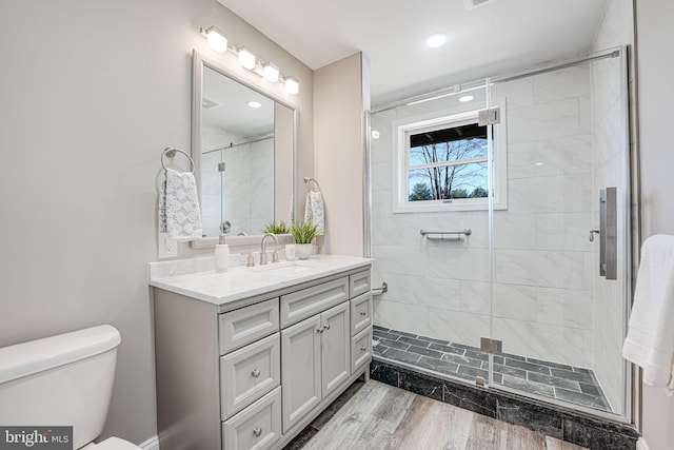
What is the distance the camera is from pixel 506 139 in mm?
2359

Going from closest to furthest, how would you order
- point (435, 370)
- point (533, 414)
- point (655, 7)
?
point (655, 7) → point (533, 414) → point (435, 370)

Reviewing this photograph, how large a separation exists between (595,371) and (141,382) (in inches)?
111

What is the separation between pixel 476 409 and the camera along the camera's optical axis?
1758 mm

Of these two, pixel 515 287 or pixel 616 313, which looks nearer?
pixel 616 313

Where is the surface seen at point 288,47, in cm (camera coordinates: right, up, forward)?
(-38, 136, 218)

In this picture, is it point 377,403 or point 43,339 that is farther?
point 377,403

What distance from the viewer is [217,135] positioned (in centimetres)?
170

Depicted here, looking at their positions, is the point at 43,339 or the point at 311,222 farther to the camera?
the point at 311,222

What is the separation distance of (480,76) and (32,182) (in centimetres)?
308

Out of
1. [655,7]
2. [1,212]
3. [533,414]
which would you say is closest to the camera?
[1,212]

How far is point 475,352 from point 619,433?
991 mm

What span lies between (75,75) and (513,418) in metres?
2.78

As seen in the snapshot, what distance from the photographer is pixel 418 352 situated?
2.36 m

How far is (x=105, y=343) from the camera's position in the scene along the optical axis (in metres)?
1.04

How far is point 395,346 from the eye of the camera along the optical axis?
2.47 meters

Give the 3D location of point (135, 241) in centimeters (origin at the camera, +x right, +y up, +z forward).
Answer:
(-95, -8, 134)

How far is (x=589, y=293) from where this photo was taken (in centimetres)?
209

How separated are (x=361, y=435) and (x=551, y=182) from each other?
2236 mm

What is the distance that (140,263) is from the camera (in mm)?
1354

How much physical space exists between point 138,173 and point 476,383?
2.27 m

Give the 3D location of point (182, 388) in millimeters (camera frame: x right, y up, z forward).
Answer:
(-678, -717, 1244)

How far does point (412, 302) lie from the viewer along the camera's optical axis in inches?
111
